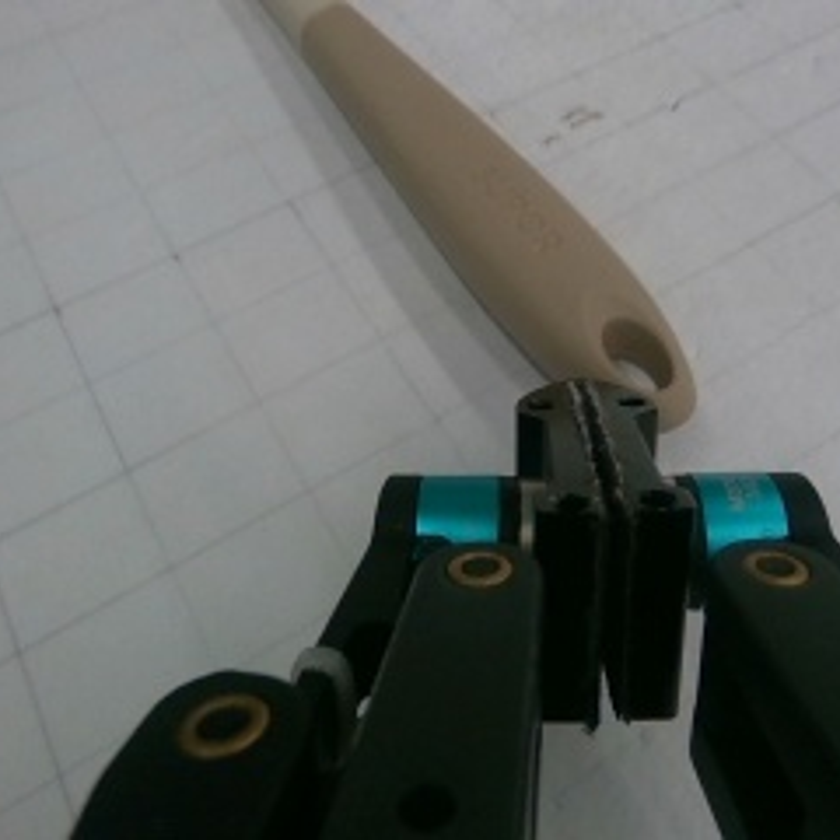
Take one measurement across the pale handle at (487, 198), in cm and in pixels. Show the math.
Real span ≈ 2.1 cm
Edge pixels: (439, 244), (526, 163)
Apparent span = √((526 - 439)² + (244 - 163)²) = 119 px
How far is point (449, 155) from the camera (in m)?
0.143
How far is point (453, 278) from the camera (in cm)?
14.3
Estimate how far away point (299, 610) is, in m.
0.114
